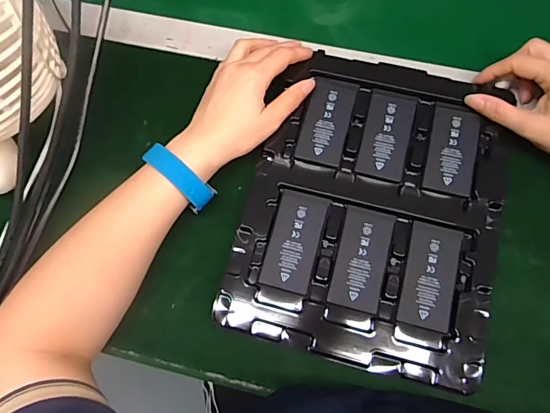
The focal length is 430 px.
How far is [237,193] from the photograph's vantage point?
0.397 metres

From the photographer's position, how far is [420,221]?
1.234 ft

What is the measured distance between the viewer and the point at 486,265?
1.206ft

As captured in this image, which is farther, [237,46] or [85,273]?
[237,46]

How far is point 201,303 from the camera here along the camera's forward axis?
378 mm

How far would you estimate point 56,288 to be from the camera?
12.55 inches

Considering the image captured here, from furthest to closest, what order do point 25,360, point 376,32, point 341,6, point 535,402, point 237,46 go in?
point 376,32, point 341,6, point 237,46, point 535,402, point 25,360

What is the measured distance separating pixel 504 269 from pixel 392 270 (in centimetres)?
10.2

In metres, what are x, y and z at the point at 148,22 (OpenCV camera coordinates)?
(-0.135, -0.196, 0.455)

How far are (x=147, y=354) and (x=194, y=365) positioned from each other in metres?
0.042

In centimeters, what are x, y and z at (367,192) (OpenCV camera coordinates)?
(8.4, -1.3, 38.7)

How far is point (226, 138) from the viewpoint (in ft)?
1.211

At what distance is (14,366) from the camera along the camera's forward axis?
30.2cm

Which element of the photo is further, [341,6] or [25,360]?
[341,6]

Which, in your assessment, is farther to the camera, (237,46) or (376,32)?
(376,32)

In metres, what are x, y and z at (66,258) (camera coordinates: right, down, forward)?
(-0.159, 0.039, 0.325)

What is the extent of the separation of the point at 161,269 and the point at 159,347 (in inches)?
2.65

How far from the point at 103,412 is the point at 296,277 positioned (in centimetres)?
17.4

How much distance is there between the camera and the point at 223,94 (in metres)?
0.374

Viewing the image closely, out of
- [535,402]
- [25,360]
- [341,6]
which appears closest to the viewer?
[25,360]

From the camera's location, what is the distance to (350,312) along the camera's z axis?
358 mm

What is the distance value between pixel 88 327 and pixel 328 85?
29.9cm

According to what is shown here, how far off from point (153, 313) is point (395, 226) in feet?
0.738
